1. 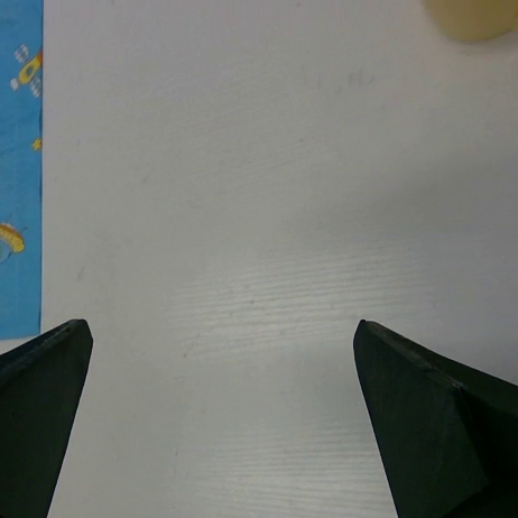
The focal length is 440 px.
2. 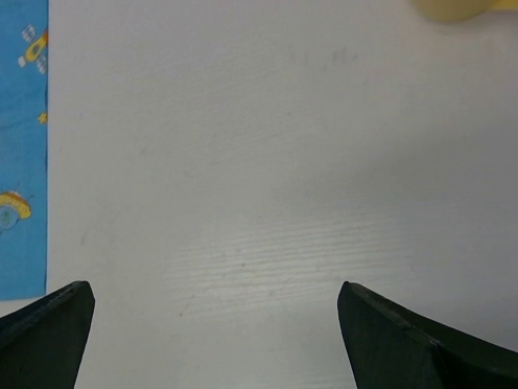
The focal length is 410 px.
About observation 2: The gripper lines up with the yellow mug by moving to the right.
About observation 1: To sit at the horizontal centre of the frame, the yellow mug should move left.
